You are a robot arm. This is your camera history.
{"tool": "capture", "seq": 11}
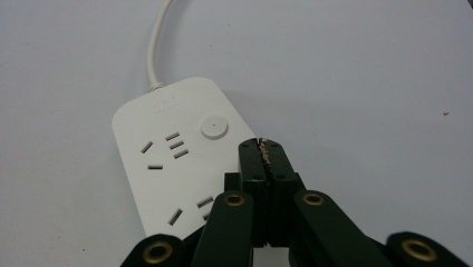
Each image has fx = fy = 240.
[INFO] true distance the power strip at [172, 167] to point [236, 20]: 18.1 centimetres
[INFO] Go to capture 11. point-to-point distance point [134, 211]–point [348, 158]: 13.2 centimetres
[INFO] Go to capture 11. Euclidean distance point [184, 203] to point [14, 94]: 20.4 centimetres
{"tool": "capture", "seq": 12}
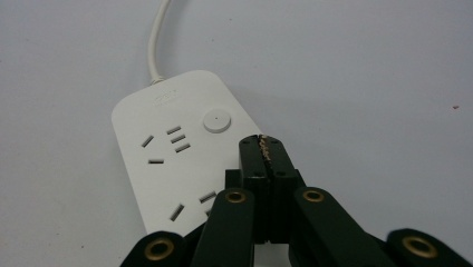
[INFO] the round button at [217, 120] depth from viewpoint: 10.7 centimetres
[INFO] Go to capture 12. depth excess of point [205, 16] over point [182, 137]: 11.7 centimetres
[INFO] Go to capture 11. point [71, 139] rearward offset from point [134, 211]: 3.0 centimetres
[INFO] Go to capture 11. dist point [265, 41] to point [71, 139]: 17.3 centimetres
